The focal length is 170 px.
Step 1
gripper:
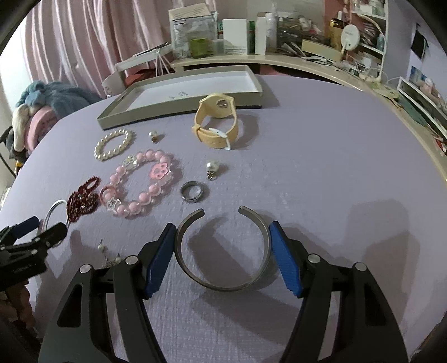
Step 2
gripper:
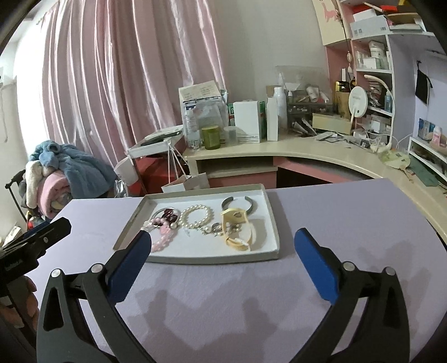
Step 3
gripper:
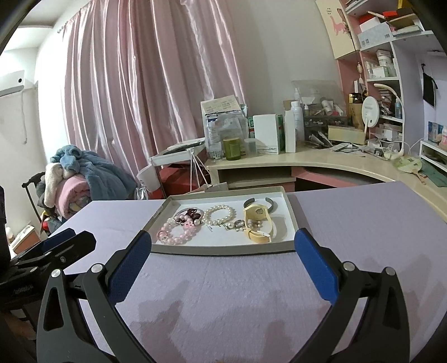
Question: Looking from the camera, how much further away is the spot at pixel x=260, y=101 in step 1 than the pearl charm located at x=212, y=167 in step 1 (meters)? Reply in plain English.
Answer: That's about 0.071m.

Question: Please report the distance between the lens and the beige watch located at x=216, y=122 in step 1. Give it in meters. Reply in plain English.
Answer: 0.229m or so.

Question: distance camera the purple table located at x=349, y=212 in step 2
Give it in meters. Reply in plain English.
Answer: It's about 0.290m away.

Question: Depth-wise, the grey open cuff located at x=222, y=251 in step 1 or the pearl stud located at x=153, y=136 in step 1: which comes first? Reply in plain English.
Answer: Looks like the grey open cuff.

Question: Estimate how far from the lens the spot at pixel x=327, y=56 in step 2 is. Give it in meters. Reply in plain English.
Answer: I'd estimate 0.751m.

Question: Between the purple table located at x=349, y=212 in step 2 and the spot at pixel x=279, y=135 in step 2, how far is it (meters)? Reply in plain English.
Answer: That's roughly 0.598m.

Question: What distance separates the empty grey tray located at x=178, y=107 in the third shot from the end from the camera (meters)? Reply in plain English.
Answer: 0.243m or so.

